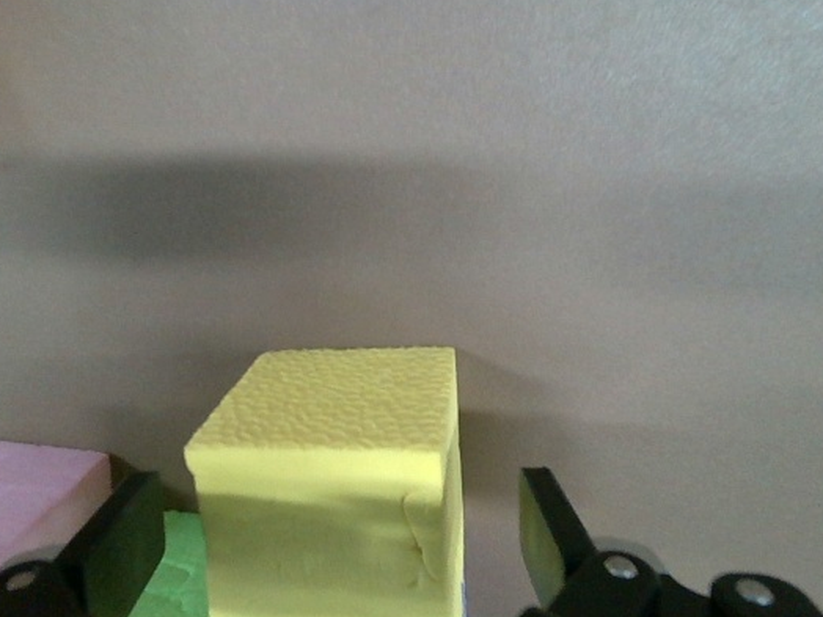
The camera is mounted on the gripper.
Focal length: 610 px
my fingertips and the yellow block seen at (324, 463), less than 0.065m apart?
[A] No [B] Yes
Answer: B
